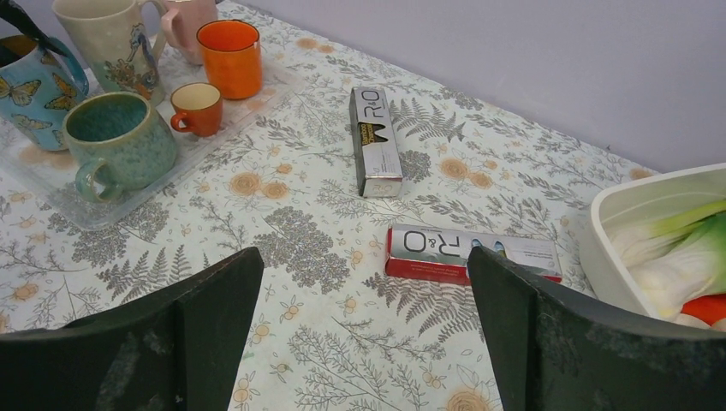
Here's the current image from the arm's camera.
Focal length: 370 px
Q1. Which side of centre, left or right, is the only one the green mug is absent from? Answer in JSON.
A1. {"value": "right"}

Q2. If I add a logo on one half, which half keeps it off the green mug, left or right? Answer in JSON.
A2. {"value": "right"}

